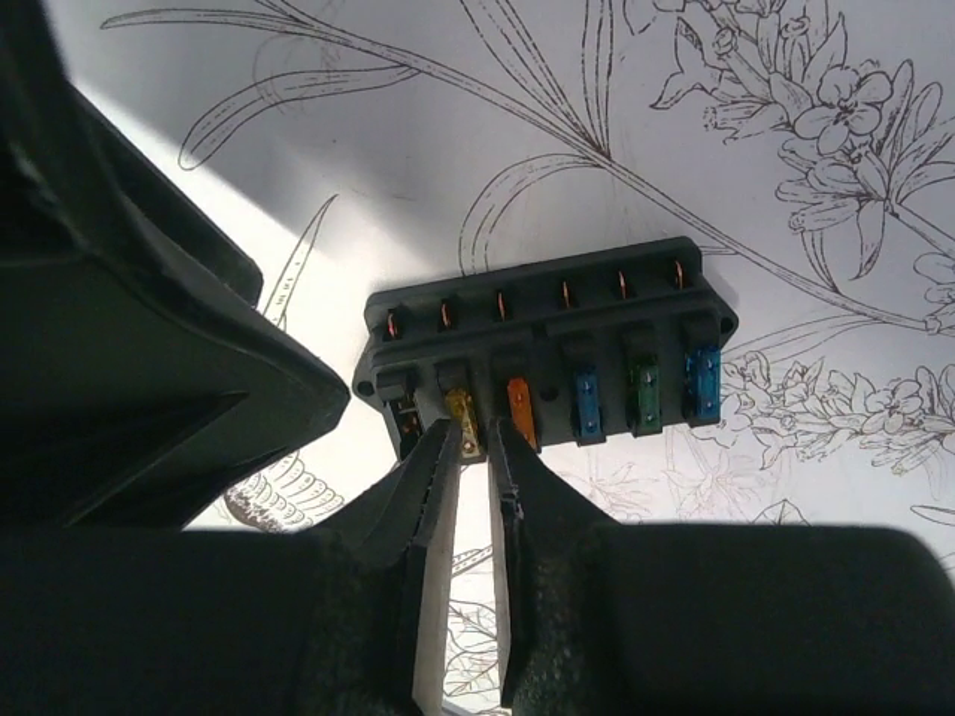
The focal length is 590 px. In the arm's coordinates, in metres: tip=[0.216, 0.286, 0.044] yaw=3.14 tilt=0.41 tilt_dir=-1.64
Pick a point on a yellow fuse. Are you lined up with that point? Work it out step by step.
Yellow fuse: at (458, 402)
Going straight down, the gripper lands at: (460, 417)
Offset right in the picture ≈ 0.000 m
Offset up in the picture ≈ 0.005 m
Picture right, in the arm's axes = (cos(yaw), sin(yaw)) = (cos(3.14), sin(3.14)) = (-1.000, 0.002)
Picture up, in the arm's axes = (-sin(yaw), cos(yaw)) = (-0.002, -1.000)
Move = offset right * picture right + offset up * picture up = 0.000 * (-1.000, 0.002) + 0.005 * (-0.002, -1.000) = (0.000, -0.005) m
Goal = tip + move = (0.216, 0.286) + (0.000, -0.005) = (0.216, 0.281) m
Length of the move = sqrt(0.000^2 + (-0.005)^2) = 0.005 m
Lined up (within 0.02 m)? 0.005 < 0.02, so yes
